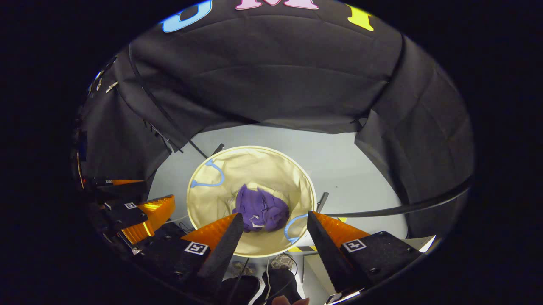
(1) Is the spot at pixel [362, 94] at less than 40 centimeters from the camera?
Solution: no
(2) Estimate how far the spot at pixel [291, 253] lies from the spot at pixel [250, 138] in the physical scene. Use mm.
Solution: 807 millimeters
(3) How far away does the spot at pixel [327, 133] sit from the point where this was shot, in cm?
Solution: 88.6 centimeters
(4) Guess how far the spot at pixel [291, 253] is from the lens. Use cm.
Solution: 48.5 centimeters
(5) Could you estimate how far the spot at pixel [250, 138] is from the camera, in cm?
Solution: 89.8 centimeters
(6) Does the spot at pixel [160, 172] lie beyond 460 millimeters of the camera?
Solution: yes
